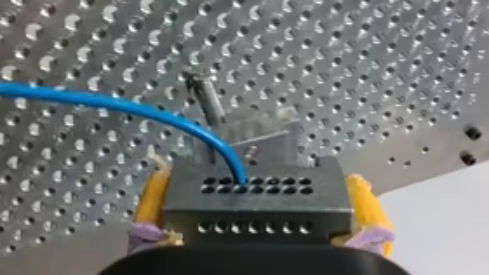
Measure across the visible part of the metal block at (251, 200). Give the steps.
True span ~ 3.9 cm
Endpoints: (166, 200), (347, 200)
Apparent span = 347 - 166 = 181 px
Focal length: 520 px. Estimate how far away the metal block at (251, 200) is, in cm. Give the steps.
Distance from the camera = focal length * true span / apparent span = 520 * 3.9 / 181 = 11.2 cm
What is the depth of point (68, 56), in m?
0.288
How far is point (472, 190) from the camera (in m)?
0.709
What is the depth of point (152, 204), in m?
0.118
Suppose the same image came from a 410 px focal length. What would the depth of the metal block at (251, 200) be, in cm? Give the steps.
Distance from the camera = focal length * true span / apparent span = 410 * 3.9 / 181 = 8.8 cm
